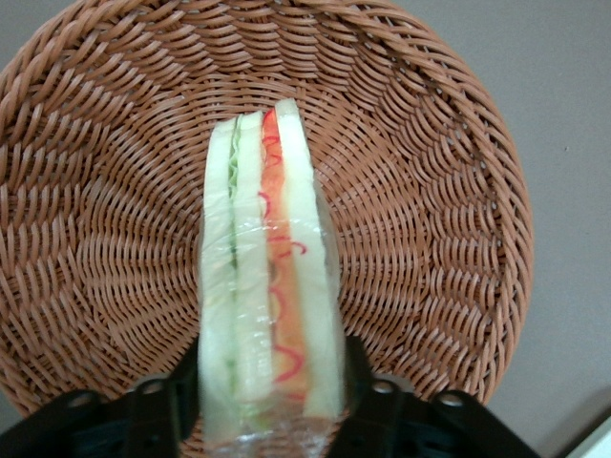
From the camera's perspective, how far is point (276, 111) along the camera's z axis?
17.9cm

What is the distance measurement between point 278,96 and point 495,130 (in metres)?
0.114

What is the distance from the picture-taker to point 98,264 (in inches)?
8.99

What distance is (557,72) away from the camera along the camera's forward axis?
0.221 meters

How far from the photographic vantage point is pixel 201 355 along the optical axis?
12.3 centimetres

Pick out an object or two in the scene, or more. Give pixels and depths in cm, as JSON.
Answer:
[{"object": "sandwich", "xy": [268, 301], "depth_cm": 12.4}]

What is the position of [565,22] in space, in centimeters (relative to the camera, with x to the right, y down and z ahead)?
(15.1, -12.4, 21.6)

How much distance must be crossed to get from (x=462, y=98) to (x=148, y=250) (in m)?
0.190

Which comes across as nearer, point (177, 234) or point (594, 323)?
point (177, 234)

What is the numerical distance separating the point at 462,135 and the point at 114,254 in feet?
0.684

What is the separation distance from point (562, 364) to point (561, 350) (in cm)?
1.0

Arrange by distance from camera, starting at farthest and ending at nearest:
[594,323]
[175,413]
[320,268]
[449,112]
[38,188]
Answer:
[594,323] > [38,188] > [449,112] > [320,268] > [175,413]

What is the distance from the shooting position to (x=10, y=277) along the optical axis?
0.667 feet

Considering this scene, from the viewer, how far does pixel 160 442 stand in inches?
3.37

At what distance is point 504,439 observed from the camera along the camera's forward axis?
9.0 cm

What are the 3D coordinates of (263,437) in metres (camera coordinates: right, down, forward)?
(-0.014, 0.064, 0.115)

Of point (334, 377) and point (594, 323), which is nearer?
point (334, 377)

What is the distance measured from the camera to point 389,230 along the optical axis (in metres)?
0.221
